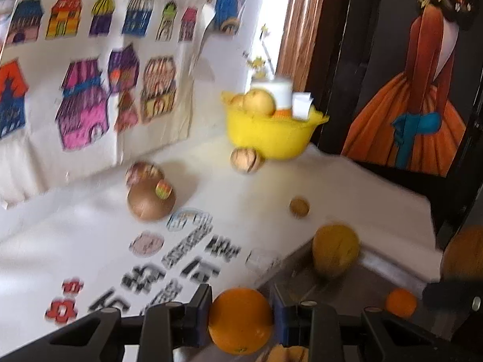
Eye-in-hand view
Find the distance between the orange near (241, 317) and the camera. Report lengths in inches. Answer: 5 inches.
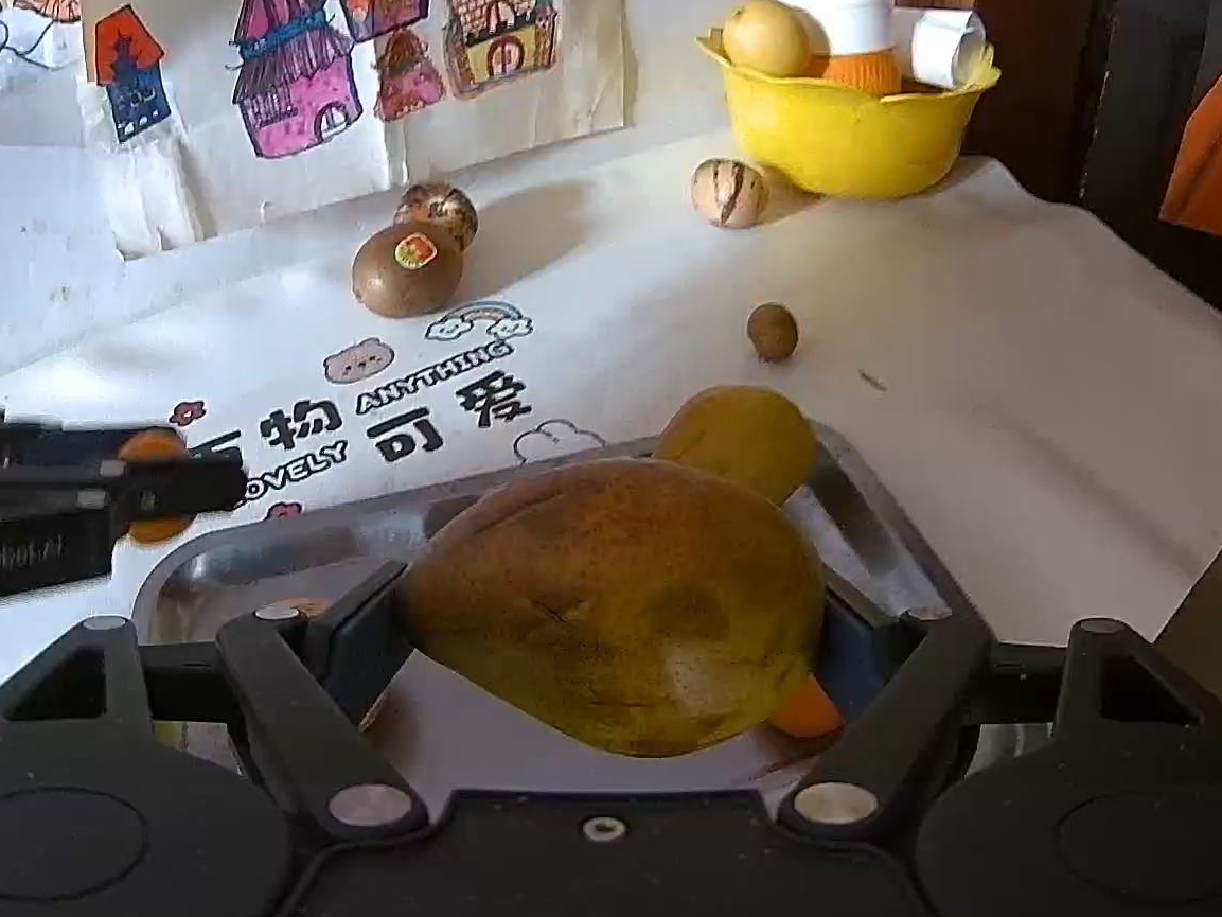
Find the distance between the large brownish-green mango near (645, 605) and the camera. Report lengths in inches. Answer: 4 inches.
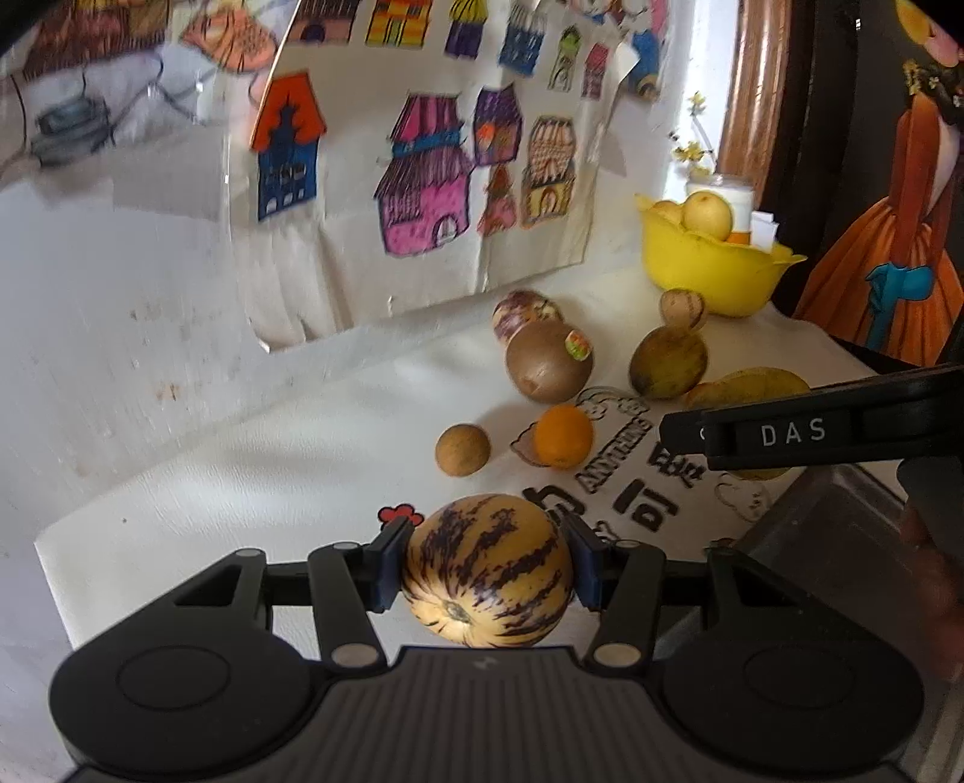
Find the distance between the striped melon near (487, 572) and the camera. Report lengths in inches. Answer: 4 inches.
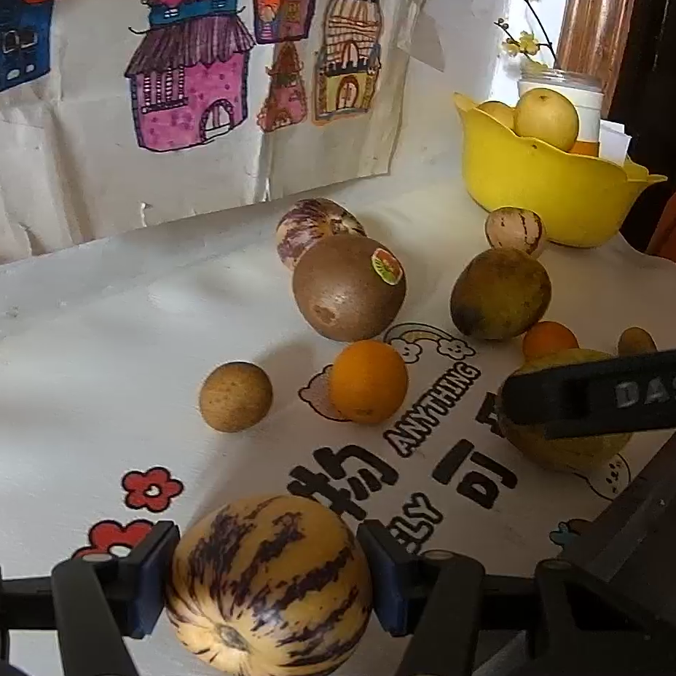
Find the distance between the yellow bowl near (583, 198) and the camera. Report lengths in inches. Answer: 15 inches.
